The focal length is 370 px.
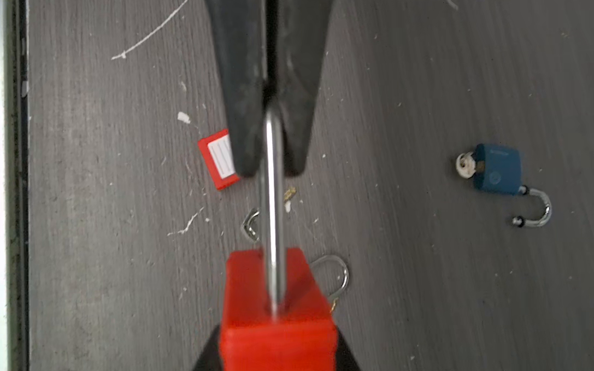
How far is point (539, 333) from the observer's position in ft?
1.123

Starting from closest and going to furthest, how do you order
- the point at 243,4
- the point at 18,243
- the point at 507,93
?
the point at 243,4 < the point at 18,243 < the point at 507,93

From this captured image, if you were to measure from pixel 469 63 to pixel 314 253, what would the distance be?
22.0cm

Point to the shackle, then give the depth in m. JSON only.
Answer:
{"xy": [275, 208], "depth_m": 0.072}

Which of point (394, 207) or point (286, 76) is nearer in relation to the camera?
point (286, 76)

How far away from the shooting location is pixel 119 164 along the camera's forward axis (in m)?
0.280

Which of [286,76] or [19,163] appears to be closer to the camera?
[286,76]

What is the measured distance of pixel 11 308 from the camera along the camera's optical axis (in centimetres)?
26.4

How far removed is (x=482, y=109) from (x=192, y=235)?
0.278 metres

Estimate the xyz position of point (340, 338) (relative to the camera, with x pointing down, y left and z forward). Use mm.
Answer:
(32, -9, 90)

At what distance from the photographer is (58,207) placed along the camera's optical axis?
0.887 feet

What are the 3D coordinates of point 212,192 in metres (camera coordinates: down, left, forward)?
(0.004, 0.068, 0.292)

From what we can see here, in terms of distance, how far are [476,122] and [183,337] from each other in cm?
29.9

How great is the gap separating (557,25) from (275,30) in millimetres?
424

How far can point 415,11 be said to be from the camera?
1.102 feet

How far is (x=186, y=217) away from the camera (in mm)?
288

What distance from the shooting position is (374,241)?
0.316 metres

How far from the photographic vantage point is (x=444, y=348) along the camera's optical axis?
324mm
